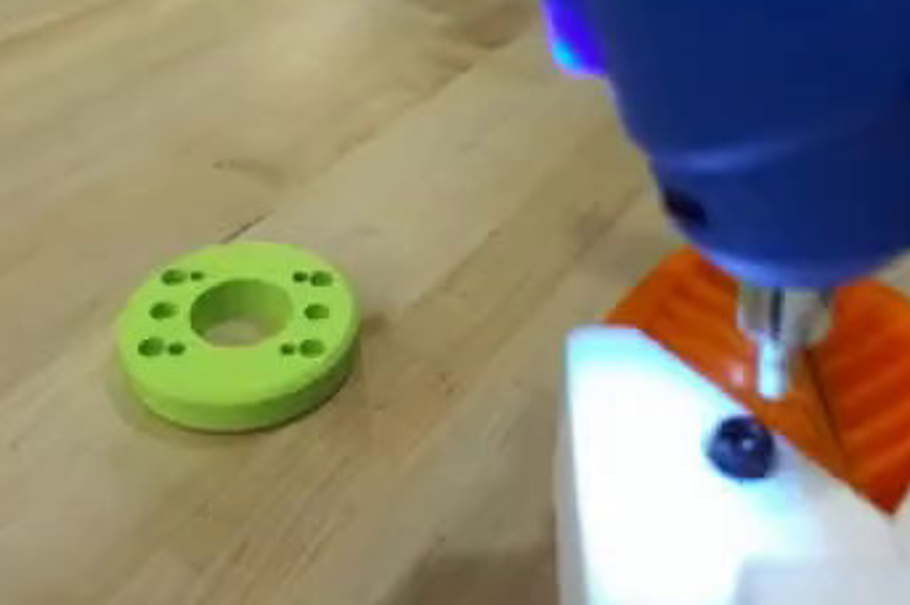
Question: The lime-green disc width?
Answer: I'd say 8.6 cm.

